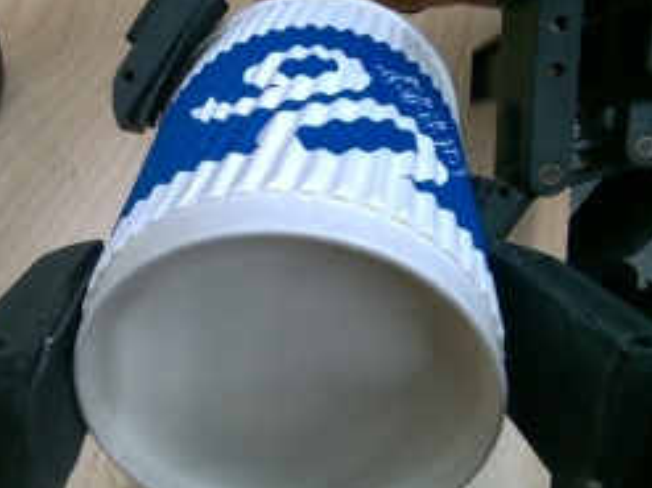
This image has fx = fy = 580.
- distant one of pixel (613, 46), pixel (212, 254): Pixel (613, 46).
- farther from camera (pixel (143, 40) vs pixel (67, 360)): Pixel (143, 40).
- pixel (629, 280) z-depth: 40.0 cm.
